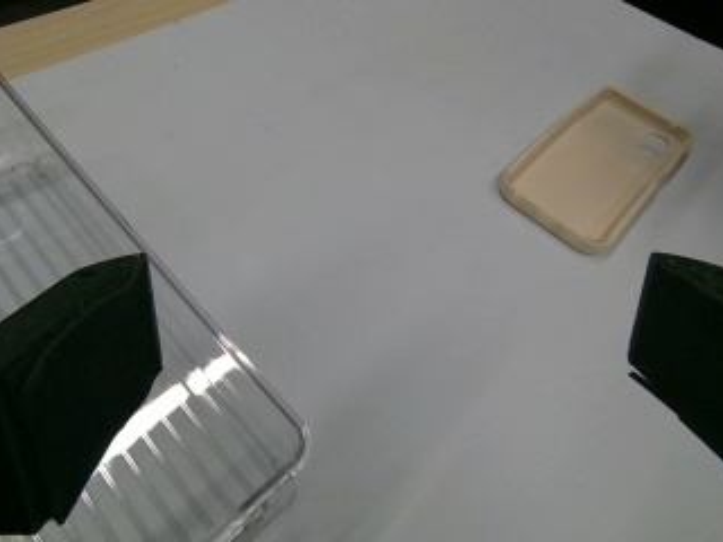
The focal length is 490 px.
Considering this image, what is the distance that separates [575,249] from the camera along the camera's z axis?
0.309 m

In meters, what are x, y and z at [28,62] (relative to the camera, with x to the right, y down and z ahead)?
(-0.252, -0.158, 0.369)

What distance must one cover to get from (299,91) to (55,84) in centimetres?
16.7

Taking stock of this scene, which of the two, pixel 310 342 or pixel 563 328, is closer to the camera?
pixel 310 342

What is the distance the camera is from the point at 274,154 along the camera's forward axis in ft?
1.060

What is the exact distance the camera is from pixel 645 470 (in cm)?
23.5

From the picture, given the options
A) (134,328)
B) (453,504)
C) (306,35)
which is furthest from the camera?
(306,35)

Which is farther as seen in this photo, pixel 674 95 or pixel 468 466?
pixel 674 95

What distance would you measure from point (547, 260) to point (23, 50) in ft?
1.366

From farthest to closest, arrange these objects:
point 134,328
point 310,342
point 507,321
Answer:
point 507,321 → point 310,342 → point 134,328

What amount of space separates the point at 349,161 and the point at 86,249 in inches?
6.53

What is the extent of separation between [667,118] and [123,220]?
0.402m

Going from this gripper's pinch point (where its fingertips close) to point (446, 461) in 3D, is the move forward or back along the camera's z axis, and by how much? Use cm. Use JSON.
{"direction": "forward", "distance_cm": 11.5}

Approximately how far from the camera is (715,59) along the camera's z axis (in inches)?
18.45

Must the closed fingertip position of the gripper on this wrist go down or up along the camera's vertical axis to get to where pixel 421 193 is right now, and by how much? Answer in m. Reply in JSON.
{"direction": "up", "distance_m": 0.053}

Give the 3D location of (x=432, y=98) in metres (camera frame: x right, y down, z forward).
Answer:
(0.055, -0.134, 0.379)

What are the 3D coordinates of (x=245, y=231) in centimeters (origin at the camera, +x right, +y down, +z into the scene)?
(-6.8, -2.3, 28.6)

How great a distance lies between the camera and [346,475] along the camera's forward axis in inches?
8.57

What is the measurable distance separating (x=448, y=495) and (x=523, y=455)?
4.3 cm

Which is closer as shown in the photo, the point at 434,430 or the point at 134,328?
the point at 134,328

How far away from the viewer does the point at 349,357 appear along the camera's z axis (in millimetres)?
249

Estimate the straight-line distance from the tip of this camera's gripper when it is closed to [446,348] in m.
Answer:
0.156

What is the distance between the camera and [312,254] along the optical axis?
0.283m

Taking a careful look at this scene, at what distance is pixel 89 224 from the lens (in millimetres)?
274

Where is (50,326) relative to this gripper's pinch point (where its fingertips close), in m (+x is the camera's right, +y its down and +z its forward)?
(-0.051, 0.005, -0.047)

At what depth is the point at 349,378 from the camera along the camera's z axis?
243mm

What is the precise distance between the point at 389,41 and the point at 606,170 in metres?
0.205
